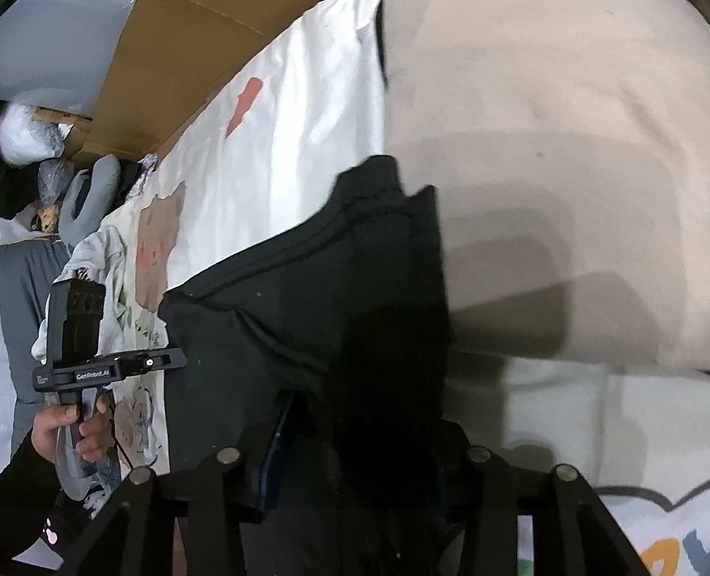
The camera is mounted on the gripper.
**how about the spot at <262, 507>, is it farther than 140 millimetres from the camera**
No

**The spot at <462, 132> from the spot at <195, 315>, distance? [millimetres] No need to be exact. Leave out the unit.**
200

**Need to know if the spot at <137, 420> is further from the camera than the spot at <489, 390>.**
Yes

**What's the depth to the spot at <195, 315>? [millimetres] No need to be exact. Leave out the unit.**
200

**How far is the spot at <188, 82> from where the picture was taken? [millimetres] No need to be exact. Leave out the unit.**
392

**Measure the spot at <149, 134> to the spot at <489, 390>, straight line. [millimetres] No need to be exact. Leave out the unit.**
840

